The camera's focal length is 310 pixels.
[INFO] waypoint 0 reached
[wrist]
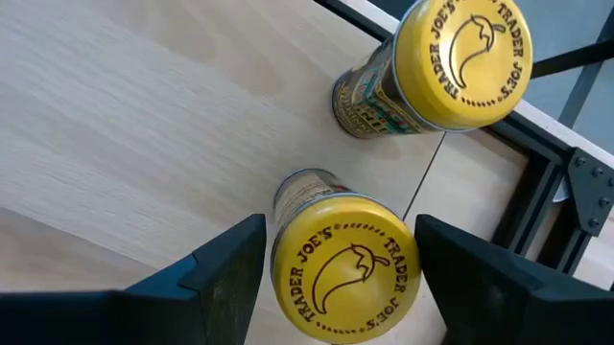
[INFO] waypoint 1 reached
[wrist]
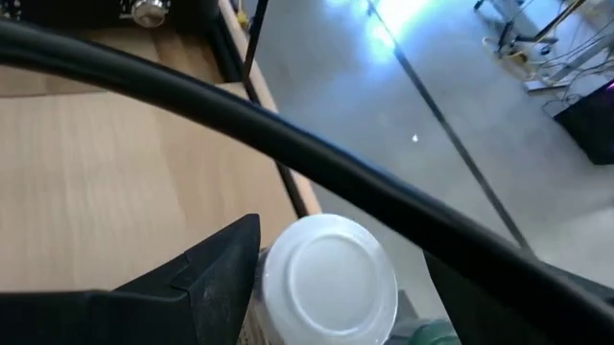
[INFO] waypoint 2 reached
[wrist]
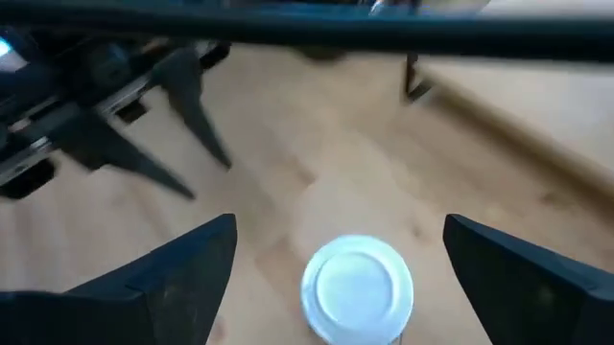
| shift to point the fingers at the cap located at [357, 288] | 0.3 inches to the right, 1.2 inches down |
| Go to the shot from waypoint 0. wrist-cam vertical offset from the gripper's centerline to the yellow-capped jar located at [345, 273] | 0.1 inches down |
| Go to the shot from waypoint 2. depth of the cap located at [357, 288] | 4.9 inches |
